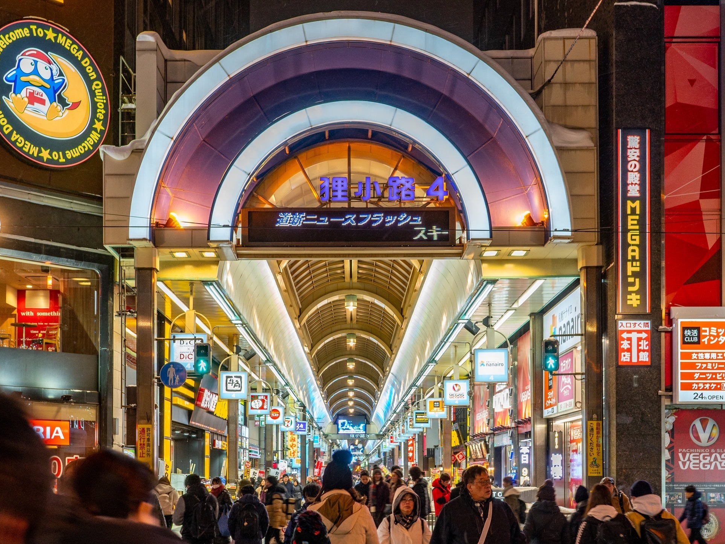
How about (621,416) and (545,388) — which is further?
(545,388)

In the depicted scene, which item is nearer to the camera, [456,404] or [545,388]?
[545,388]

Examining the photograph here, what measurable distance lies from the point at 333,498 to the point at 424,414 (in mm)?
32204

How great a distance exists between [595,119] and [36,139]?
1142 cm

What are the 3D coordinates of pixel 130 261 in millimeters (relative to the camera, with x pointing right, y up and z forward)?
(-5080, 236, 20246)

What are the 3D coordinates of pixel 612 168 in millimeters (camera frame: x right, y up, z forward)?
(4505, 1866, 16629)

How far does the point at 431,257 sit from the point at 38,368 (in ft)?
27.6

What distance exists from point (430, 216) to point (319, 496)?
28.7 feet

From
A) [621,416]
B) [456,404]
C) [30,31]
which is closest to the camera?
[621,416]

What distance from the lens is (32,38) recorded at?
19.3 meters

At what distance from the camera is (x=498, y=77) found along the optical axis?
17.0 metres

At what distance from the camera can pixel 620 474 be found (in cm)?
1600

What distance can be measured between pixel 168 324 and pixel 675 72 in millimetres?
15606

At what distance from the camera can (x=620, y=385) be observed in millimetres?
16097

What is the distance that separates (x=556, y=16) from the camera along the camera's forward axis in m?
22.7

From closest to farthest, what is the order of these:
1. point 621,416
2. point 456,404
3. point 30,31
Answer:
1. point 621,416
2. point 30,31
3. point 456,404

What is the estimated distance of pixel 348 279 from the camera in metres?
37.9

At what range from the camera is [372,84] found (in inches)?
733

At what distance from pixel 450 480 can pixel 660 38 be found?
365 inches

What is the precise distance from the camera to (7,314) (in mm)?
19291

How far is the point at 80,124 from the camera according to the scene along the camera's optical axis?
20.2 m

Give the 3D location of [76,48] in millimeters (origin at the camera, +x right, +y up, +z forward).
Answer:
(-6195, 4838, 19995)
